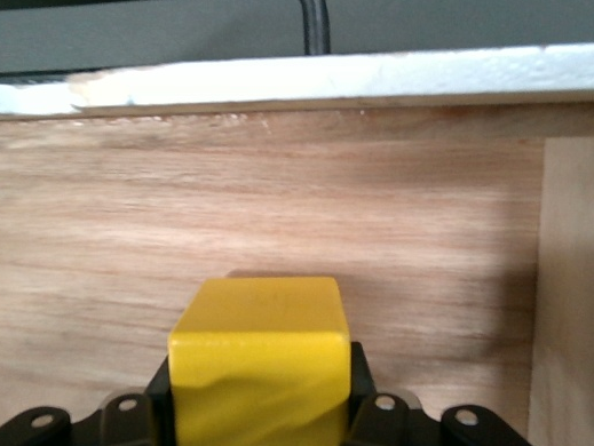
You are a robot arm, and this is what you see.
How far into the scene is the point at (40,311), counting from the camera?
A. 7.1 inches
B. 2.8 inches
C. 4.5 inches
A. 7.1 inches
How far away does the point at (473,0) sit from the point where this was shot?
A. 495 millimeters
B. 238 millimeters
B. 238 millimeters
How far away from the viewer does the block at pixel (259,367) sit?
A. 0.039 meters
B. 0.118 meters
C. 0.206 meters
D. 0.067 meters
B. 0.118 meters
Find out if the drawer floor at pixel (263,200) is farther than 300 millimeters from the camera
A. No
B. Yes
A. No
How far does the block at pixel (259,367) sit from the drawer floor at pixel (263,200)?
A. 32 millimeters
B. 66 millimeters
B. 66 millimeters
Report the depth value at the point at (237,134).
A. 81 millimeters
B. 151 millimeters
B. 151 millimeters
